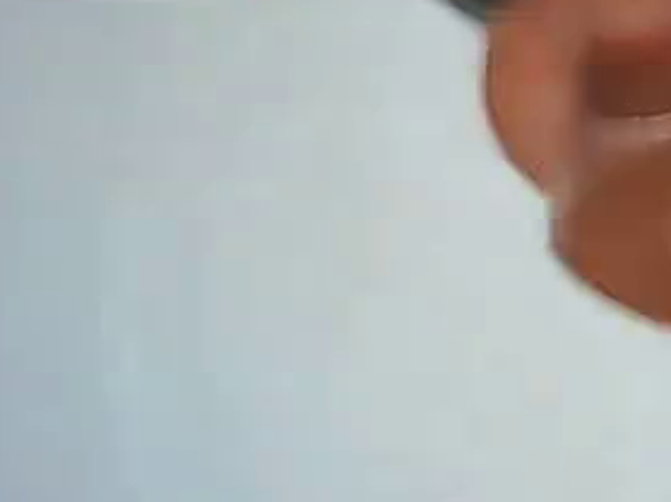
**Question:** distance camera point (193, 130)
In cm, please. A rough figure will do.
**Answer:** Point (193, 130) has a depth from the camera of 24 cm.

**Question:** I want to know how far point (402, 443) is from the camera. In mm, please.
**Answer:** The camera sees point (402, 443) at a depth of 249 mm.

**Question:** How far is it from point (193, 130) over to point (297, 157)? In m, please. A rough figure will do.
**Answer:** A string stretched from point (193, 130) to point (297, 157) would measure 0.02 m.

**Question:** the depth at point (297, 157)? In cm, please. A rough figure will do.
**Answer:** The estimated depth of point (297, 157) from the camera is 24 cm.

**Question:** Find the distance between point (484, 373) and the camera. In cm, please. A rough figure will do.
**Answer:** In camera coordinates, point (484, 373) has a depth of 24 cm.

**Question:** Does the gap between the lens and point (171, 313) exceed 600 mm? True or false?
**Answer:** false

